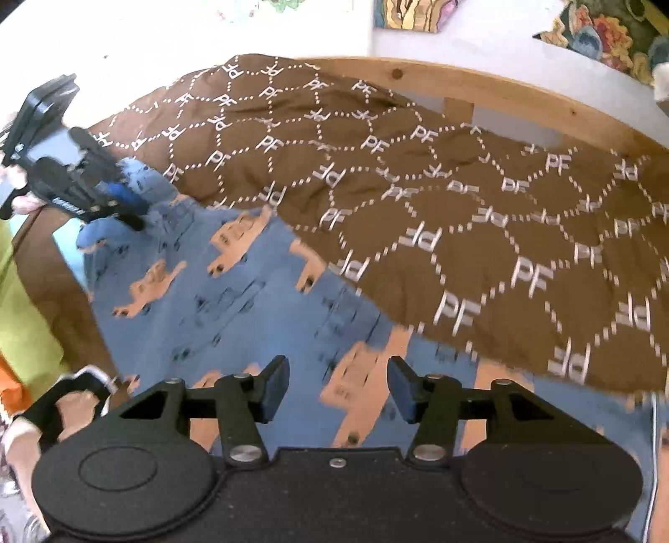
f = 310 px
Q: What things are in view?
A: A brown patterned cloth, a blue cloth with orange animal figures, a wooden rail, a black gripper in front and another black gripping device at the left.
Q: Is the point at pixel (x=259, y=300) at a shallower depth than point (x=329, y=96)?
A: Yes
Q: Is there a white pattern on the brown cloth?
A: Yes, there is.
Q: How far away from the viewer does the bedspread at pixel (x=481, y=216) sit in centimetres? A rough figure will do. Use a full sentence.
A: From where the picture was taken, the bedspread at pixel (x=481, y=216) is about 26 cm away.
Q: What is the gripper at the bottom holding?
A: Its jaws are open and it doesn't appear to be holding anything.
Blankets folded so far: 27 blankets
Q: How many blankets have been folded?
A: 27 blankets
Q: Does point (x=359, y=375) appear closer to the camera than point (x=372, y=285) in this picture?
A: Yes
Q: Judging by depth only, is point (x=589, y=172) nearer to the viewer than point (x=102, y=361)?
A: No
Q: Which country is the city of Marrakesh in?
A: Morocco
